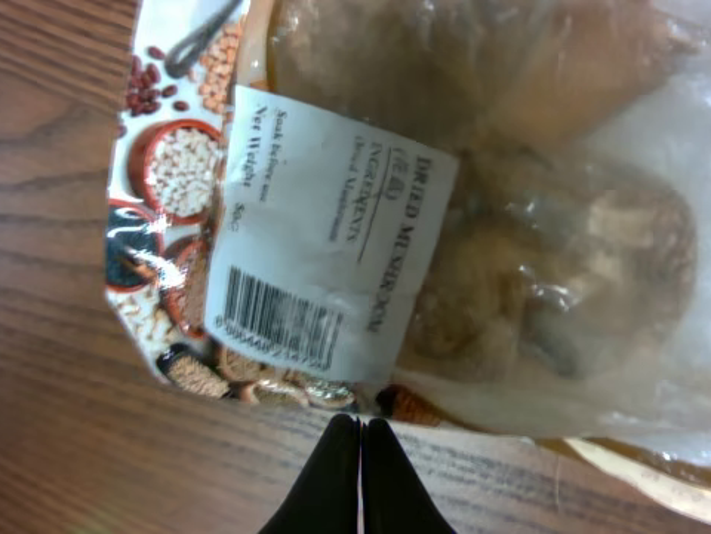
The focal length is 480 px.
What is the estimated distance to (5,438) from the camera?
160 millimetres

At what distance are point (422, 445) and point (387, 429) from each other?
43mm

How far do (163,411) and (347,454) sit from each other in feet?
0.281

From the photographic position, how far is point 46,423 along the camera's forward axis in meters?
0.154

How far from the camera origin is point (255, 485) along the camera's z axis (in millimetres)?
139

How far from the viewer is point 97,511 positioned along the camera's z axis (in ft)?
0.519

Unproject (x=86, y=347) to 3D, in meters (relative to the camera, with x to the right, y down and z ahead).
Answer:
(-0.078, 0.024, 0.141)

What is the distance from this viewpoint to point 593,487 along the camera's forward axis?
0.113 meters

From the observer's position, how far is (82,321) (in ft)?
0.457

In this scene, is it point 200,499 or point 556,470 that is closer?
point 556,470

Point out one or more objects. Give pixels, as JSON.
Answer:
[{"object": "mushroom bag", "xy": [517, 223]}]

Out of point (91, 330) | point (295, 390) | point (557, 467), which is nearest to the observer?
point (295, 390)

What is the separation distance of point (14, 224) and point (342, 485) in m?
0.125

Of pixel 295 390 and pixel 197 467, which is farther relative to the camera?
pixel 197 467

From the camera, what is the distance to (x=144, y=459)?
147 mm

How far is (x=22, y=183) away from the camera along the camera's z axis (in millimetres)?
132

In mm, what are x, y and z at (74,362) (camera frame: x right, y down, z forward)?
(-84, 28, 144)
